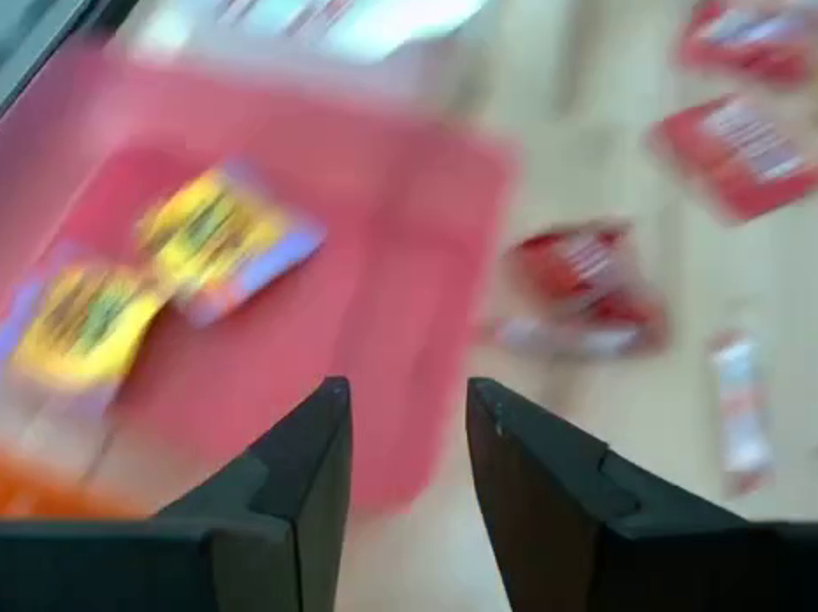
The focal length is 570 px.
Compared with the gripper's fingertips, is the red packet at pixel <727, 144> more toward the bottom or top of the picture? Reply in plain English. The red packet at pixel <727, 144> is closer to the top edge than the gripper's fingertips.
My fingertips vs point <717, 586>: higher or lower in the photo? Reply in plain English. In the photo, the fingertips appear higher than point <717, 586>.
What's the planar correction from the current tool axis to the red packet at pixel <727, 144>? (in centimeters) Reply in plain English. The alignment correction needed for the red packet at pixel <727, 144> in the gripper's frame is 22.2 cm right and 2.7 cm up.
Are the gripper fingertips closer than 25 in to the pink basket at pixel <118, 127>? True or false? true
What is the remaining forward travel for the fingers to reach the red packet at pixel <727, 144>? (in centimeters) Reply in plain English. The along-axis distance from the fingertips to the red packet at pixel <727, 144> works out to 27.4 cm.
